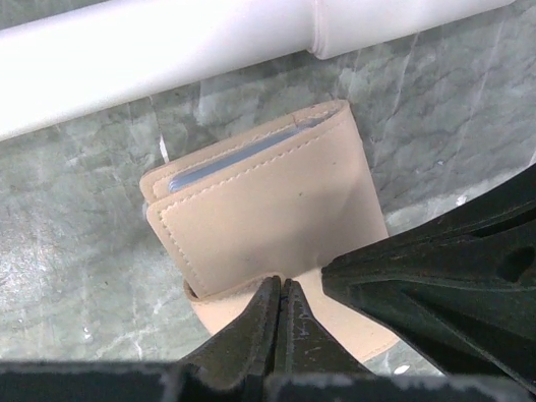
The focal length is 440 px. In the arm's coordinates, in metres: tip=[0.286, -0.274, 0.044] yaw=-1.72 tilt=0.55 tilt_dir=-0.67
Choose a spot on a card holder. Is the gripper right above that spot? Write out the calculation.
Card holder: pixel (266, 213)
Spot straight below the gripper: (265, 247)
Offset right in the picture ≈ -0.004 m
Offset up in the picture ≈ 0.024 m
Picture right, in the arm's axes = (cos(yaw), sin(yaw)) = (cos(-1.72), sin(-1.72)) = (-0.149, -0.989)
Picture up, in the arm's axes = (-sin(yaw), cos(yaw)) = (0.989, -0.149)
Move = offset right × picture right + offset up × picture up = -0.004 × (-0.149, -0.989) + 0.024 × (0.989, -0.149) = (0.024, 0.000) m
New position = tip + move = (0.286, -0.274) + (0.024, 0.000) = (0.310, -0.274) m
Distance to move = √(0.024² + 0.000²) = 0.024 m
Lined up (within 0.02 m)? 0.024 ≥ 0.02, so no
